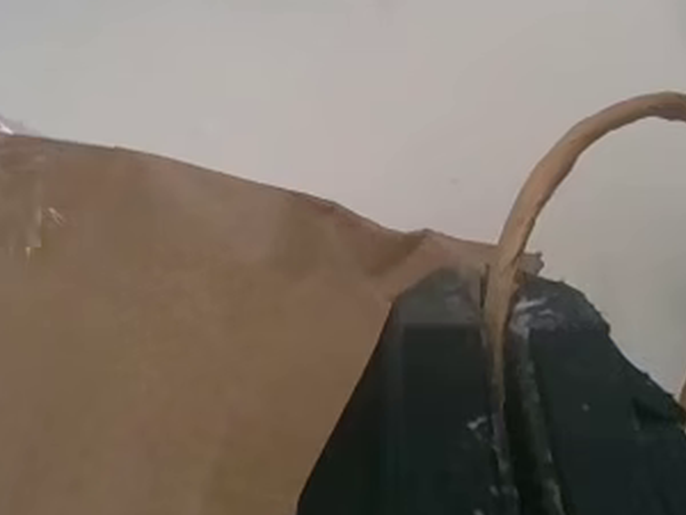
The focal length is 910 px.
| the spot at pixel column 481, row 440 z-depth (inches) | 3 |
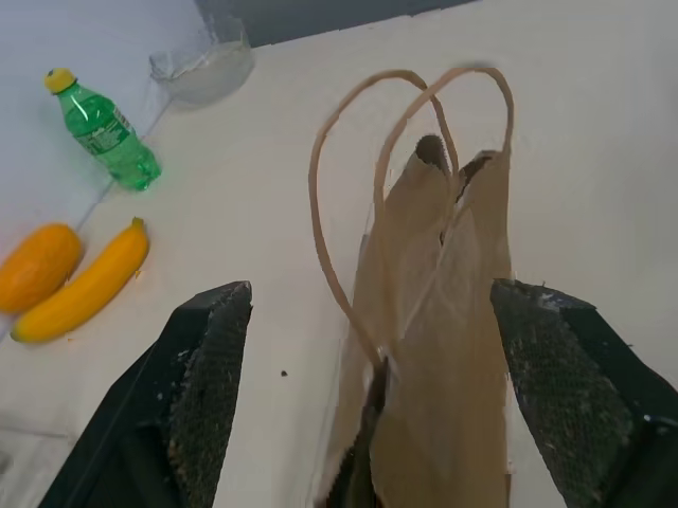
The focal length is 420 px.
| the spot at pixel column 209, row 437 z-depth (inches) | 3 |
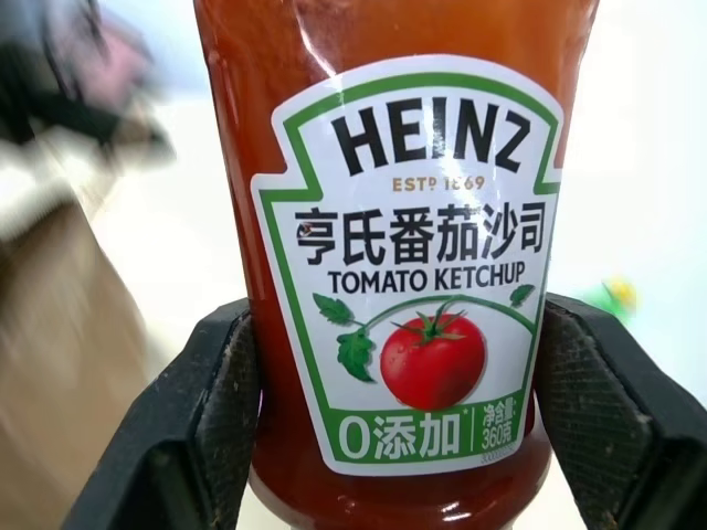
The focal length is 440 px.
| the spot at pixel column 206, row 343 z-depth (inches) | 3 |
